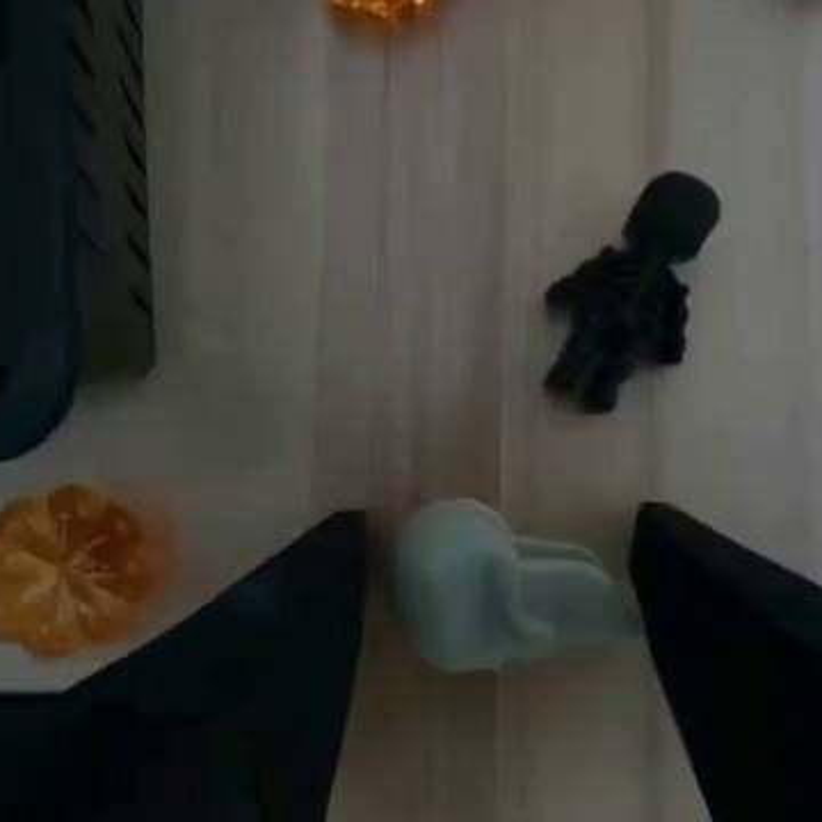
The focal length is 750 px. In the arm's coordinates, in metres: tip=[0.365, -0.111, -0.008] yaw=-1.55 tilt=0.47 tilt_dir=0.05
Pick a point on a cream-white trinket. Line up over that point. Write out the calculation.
Cream-white trinket: at (494, 587)
Spot straight below the gripper: (497, 542)
Gap right in the image ≈ -0.001 m
Gap up in the image ≈ -0.004 m
Image right, in the arm's axes = (cos(yaw), sin(yaw)) = (cos(-1.55), sin(-1.55)) = (0.021, -1.000)
Image up, in the arm's axes = (-sin(yaw), cos(yaw)) = (1.000, 0.021)
Move = gap right * image right + gap up * image up = -0.001 * (0.021, -1.000) + (-0.004) * (1.000, 0.021) = (-0.004, 0.001) m
Goal = tip + move = (0.365, -0.111) + (-0.004, 0.001) = (0.361, -0.110) m
Length of the move = sqrt((-0.004)^2 + 0.001^2) = 0.004 m
Lined up to begin with (within 0.02 m)? 0.004 < 0.02, so yes
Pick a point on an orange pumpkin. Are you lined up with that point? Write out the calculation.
Orange pumpkin: at (65, 567)
Spot straight below the gripper: (497, 542)
Gap right in the image ≈ -0.058 m
Gap up in the image ≈ -0.003 m
Image right, in the arm's axes = (cos(yaw), sin(yaw)) = (cos(-1.55), sin(-1.55)) = (0.021, -1.000)
Image up, in the arm's axes = (-sin(yaw), cos(yaw)) = (1.000, 0.021)
Move = gap right * image right + gap up * image up = -0.058 * (0.021, -1.000) + (-0.003) * (1.000, 0.021) = (-0.004, 0.058) m
Goal = tip + move = (0.365, -0.111) + (-0.004, 0.058) = (0.361, -0.053) m
Length of the move = sqrt((-0.004)^2 + 0.058^2) = 0.058 m
Lined up (within 0.02 m)? 0.058 >= 0.02, so no
